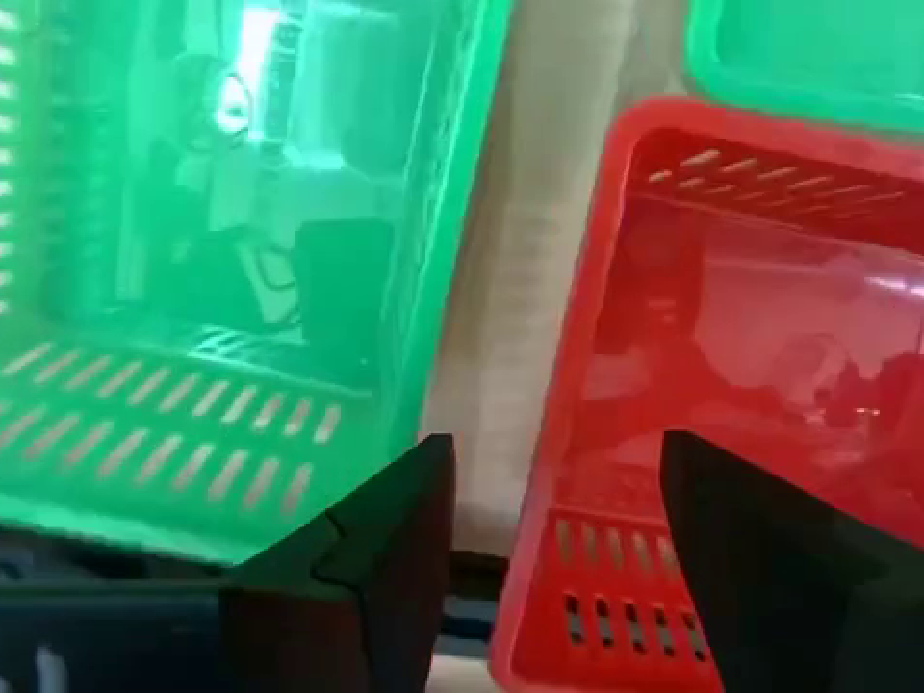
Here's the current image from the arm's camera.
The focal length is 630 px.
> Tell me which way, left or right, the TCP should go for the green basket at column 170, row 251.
From what I can see, left.
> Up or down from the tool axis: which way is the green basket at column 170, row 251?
You'd move up.
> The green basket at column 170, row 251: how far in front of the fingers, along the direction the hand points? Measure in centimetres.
Looks like 5.6 cm.
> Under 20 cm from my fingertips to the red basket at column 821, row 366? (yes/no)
Yes
